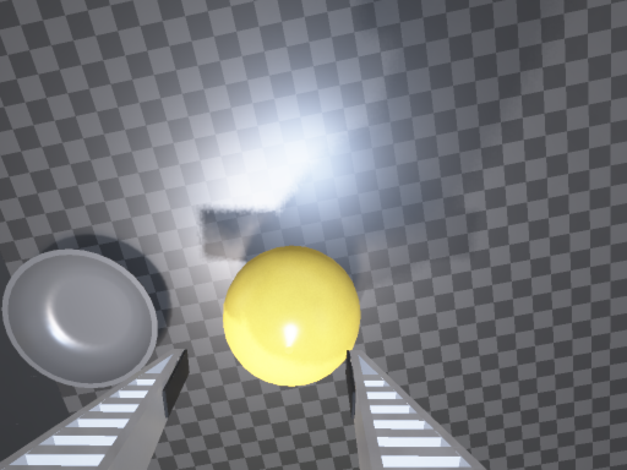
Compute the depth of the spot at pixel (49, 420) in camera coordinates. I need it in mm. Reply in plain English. 1318 mm.
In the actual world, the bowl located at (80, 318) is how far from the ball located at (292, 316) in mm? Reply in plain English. Straight line: 141 mm.
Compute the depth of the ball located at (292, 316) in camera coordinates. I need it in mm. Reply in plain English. Its depth is about 160 mm.
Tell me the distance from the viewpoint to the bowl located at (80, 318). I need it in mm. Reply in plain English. I'd estimate 225 mm.
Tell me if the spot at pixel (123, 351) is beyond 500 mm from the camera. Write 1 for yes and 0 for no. 0
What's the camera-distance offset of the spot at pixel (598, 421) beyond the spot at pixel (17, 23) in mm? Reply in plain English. 63 mm, approximately.
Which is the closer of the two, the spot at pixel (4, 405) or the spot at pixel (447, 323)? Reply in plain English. The spot at pixel (447, 323) is nearer.
